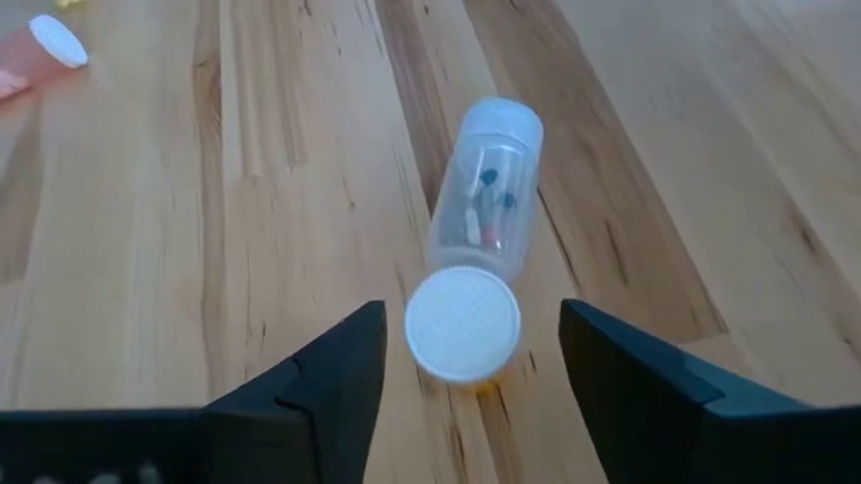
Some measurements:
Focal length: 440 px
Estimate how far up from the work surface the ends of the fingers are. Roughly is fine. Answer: 48 mm
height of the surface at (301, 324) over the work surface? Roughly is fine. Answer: 0 mm
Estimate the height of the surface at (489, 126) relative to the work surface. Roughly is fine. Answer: 26 mm
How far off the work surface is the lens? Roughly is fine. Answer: 156 mm
